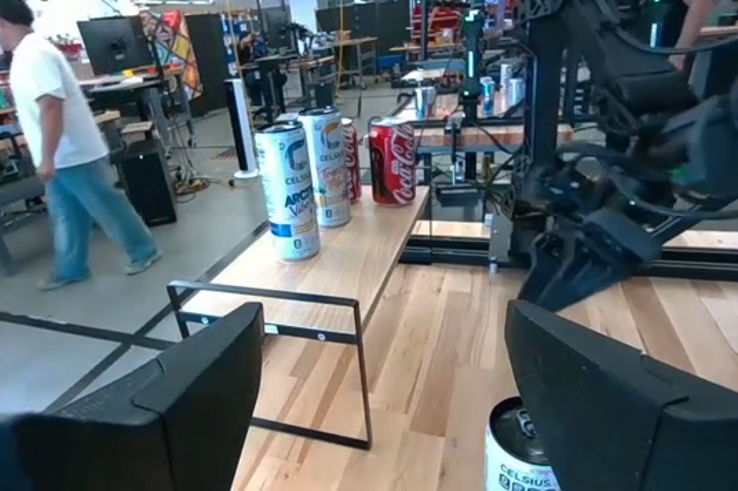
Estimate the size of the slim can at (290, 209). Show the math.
Actual size: about 15.6 cm
Edge pixels: (276, 123), (299, 259)
Size in the image = sqrt((299 - 276)^2 + (259 - 123)^2) = 138 px
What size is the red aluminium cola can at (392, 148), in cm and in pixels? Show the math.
Actual size: about 12.5 cm
Edge pixels: (392, 118), (392, 205)
Size in the image = 205 - 118 = 87 px
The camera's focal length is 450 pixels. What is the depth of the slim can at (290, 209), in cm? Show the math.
Depth = focal length * actual size / size in the image = 450 * 15.6 / 138 = 50.9 cm
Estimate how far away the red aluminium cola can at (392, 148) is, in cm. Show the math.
Depth = focal length * actual size / size in the image = 450 * 12.5 / 87 = 64.7 cm
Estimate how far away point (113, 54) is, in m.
3.851
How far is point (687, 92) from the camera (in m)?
0.413
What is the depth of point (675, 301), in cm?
62.6
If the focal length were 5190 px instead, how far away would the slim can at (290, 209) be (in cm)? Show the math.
Depth = focal length * actual size / size in the image = 5190 * 15.6 / 138 = 586.7 cm
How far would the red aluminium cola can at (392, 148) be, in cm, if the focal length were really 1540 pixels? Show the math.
Depth = focal length * actual size / size in the image = 1540 * 12.5 / 87 = 221.3 cm
